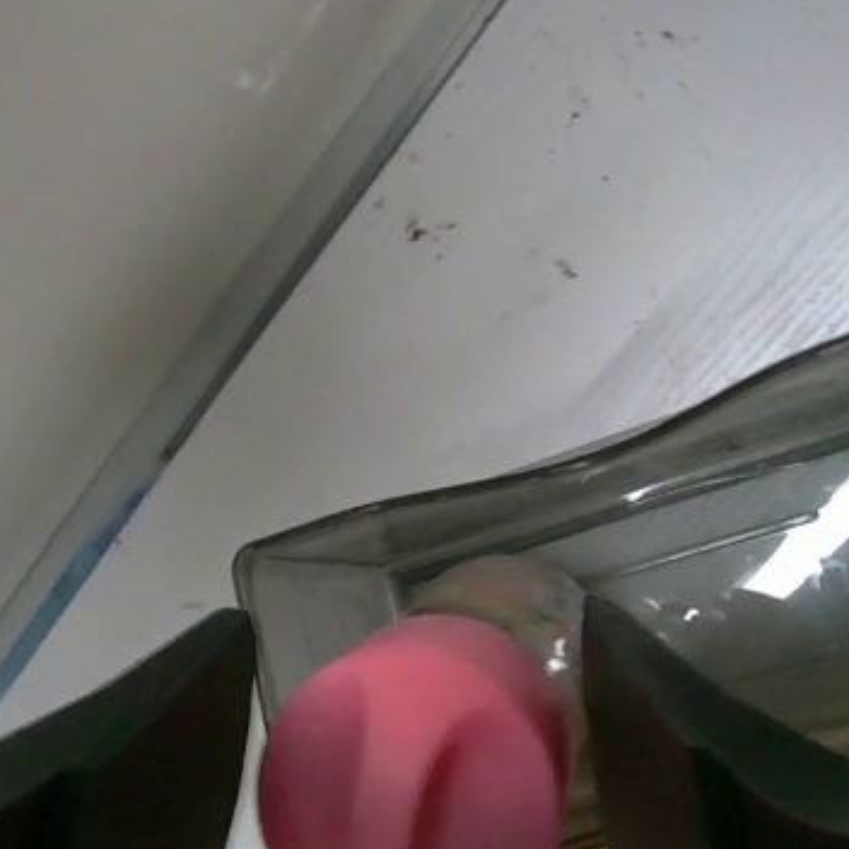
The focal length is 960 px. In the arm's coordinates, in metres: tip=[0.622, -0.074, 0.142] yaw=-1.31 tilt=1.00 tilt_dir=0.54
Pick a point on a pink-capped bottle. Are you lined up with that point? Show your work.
Pink-capped bottle: at (418, 797)
Going straight down, the gripper lands at: (598, 601)
Gap right in the picture ≈ 0.016 m, after correcting for the viewing angle (in raw pixels, the point is left of the landing spot)
Gap up in the picture ≈ -0.018 m
Picture right, in the arm's axes = (cos(yaw), sin(yaw)) = (cos(-1.31), sin(-1.31)) = (0.258, -0.966)
Picture up, in the arm's axes = (-sin(yaw), cos(yaw)) = (0.966, 0.258)
Move = gap right · picture right + gap up · picture up = 0.016 · (0.258, -0.966) + (-0.018) · (0.966, 0.258) = (-0.013, -0.020) m
Goal = tip + move = (0.622, -0.074) + (-0.013, -0.020) = (0.609, -0.094) m
Length of the move = √((-0.013)² + (-0.020)²) = 0.024 m
Lined up (within 0.02 m)? 0.024 ≥ 0.02, so no
